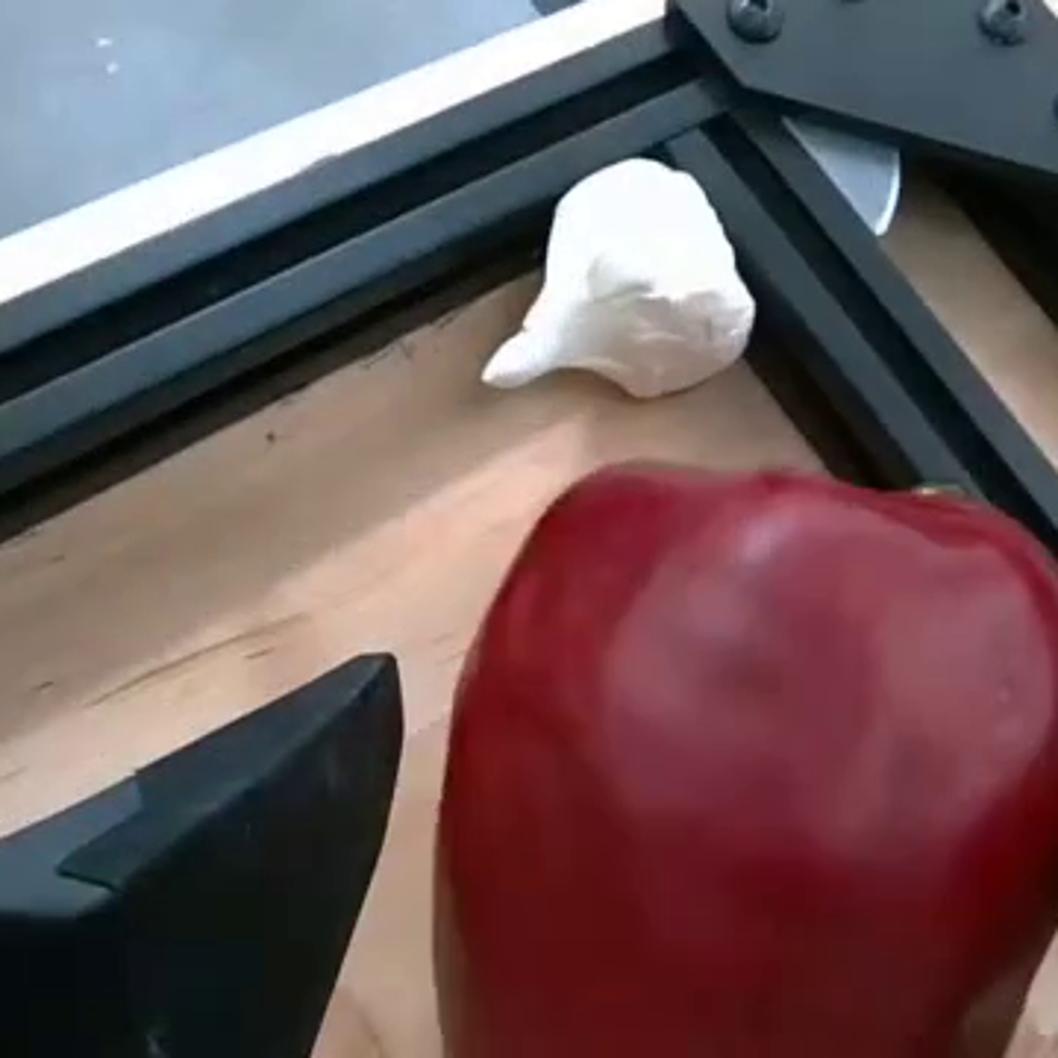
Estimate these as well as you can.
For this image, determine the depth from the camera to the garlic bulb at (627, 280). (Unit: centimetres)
13.5 centimetres.
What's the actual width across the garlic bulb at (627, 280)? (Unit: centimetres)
3.2 centimetres.
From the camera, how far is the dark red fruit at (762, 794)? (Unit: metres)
0.083 metres.
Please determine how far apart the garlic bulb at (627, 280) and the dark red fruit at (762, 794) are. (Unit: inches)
3.1 inches.
